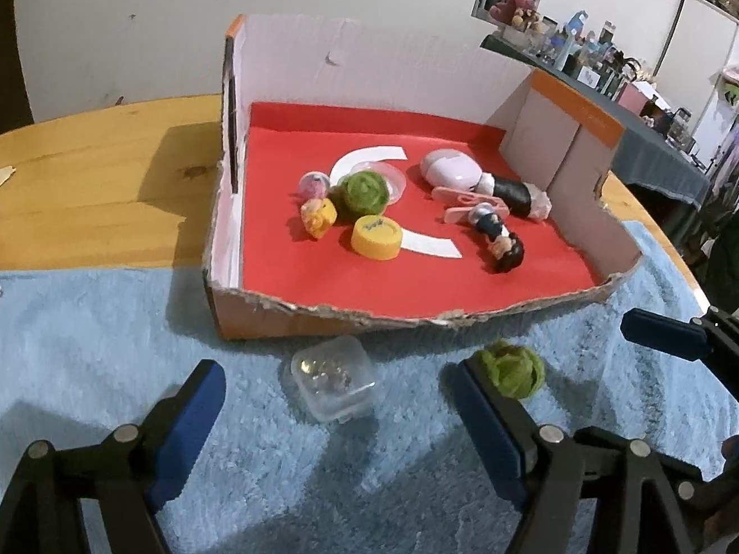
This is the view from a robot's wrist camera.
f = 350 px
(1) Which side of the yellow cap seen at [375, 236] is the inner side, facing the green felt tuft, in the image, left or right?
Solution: right
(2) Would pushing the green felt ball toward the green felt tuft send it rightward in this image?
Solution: yes
